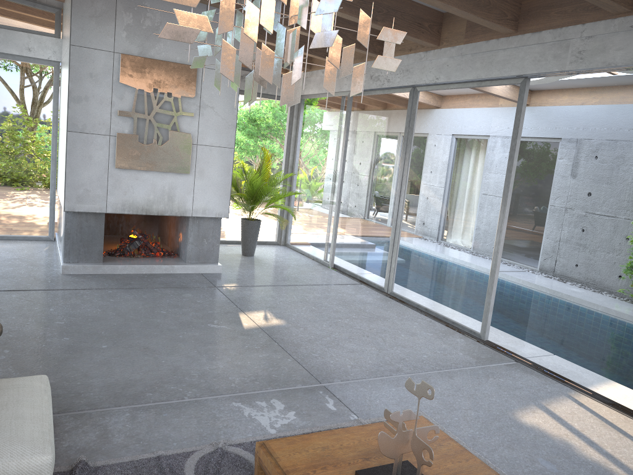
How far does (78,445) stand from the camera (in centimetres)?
314

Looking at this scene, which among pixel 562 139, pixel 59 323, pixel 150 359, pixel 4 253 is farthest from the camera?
pixel 562 139

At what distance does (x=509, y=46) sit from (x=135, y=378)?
4584mm

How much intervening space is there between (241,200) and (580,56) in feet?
20.6

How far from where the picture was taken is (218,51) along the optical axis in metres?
1.93

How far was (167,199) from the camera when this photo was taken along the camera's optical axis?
23.1 ft

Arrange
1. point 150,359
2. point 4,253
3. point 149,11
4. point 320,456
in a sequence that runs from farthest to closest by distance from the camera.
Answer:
point 4,253
point 149,11
point 150,359
point 320,456

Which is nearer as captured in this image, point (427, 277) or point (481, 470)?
point (481, 470)

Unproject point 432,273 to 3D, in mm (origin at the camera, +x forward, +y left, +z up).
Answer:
(6621, -1400, -429)

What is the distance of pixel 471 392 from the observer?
4.47 metres

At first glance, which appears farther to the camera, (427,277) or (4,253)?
(4,253)

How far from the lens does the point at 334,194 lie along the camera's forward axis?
8.62m

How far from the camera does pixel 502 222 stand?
5.65m

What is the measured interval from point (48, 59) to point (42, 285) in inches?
147

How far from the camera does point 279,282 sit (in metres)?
7.41

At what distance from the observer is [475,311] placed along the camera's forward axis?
5968mm

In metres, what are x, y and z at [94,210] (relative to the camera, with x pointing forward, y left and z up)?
(6.67, 2.70, 0.33)

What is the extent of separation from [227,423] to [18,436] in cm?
129

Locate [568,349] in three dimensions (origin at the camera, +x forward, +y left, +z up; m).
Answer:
(6.06, -2.78, -1.24)

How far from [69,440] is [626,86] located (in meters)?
9.39

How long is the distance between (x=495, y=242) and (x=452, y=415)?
2286 millimetres

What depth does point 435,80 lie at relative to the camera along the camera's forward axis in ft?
21.1

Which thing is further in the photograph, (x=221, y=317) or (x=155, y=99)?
(x=155, y=99)
